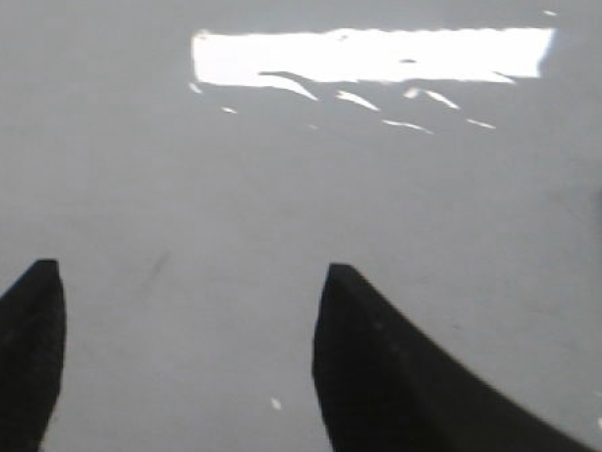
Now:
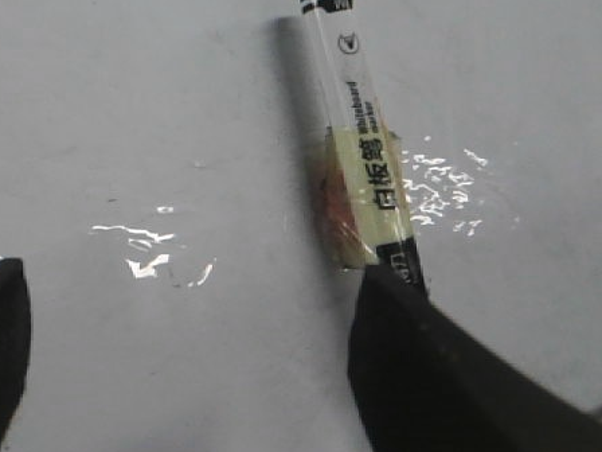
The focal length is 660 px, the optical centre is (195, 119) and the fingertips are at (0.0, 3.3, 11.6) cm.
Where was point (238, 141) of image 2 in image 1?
[576, 292]
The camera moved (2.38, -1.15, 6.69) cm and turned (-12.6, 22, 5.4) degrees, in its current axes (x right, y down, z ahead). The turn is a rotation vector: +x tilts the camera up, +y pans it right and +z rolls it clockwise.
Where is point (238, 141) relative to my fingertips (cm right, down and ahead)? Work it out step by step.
Same point in image 1: (576, 292)
Lens distortion: too large to triangulate
Depth ≈ 21.4 cm
Right of the camera = (x − centre x) × depth ÷ focal length = (238 − 195) × 21.4 ÷ 660 = 1.4 cm
Down from the camera = (y − centre y) × depth ÷ focal length = (141 − 119) × 21.4 ÷ 660 = 0.7 cm
From the fingertips = (right, down, depth) − fingertips = (1.4, 0.7, 21.4) − (0.0, 3.3, 11.6) = (1.4, -2.6, 9.8) cm
If I closed now, would that point be between the fingertips? no
